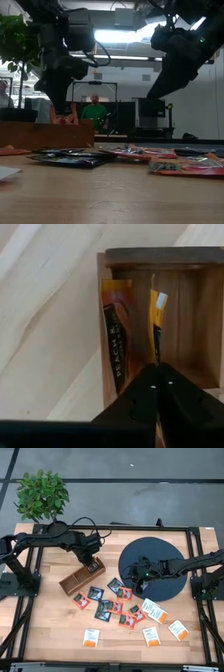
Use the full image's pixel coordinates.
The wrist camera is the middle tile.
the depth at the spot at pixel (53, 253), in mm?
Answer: 166
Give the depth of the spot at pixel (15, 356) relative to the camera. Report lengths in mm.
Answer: 178
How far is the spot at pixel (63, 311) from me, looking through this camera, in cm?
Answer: 17.4
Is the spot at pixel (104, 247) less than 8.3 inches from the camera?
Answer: yes
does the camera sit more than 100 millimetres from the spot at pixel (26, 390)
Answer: yes
